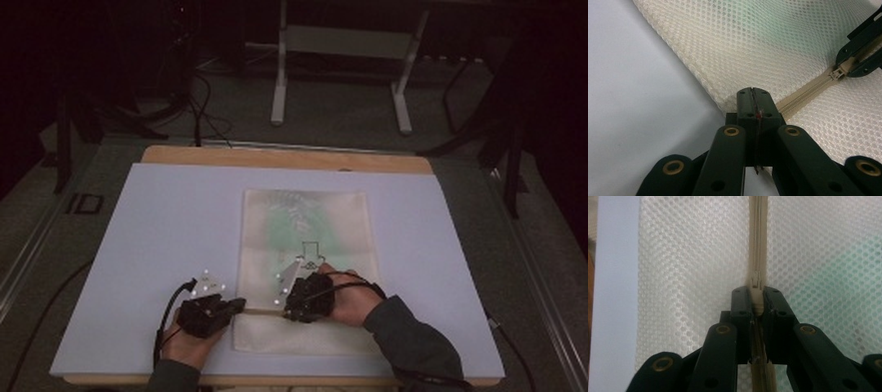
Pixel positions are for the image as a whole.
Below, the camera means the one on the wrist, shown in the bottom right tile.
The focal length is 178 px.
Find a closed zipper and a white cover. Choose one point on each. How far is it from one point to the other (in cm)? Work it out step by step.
Closed zipper: at (758, 241), depth: about 10.1 cm
White cover: at (615, 294), depth: about 12.1 cm
Difference in the image plane: about 10.0 cm
Depth difference = 12.1 - 10.1 = 2.0 cm
Distance = sqrt(difference in the image plane^2 + depth difference^2) = sqrt(10.0^2 + 2.0^2) = 10.2 cm
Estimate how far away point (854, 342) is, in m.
0.113
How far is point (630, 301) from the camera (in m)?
0.121
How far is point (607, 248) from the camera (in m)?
0.122
